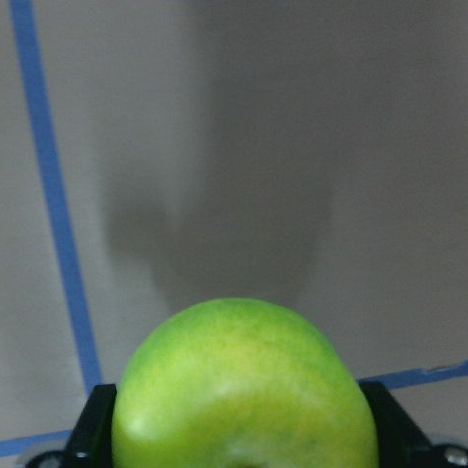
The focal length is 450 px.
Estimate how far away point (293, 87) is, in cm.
21.5
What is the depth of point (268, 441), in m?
0.142
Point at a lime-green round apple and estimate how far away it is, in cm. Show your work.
Pixel: (235, 384)
Edge pixels: (120, 383), (356, 383)
Size in pixels = 356 - 120 = 236 px
True size ≈ 8.2 cm
Depth = focal length · true size / size in pixels = 450 · 8.2 / 236 = 15.6 cm
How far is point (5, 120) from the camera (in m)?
0.211
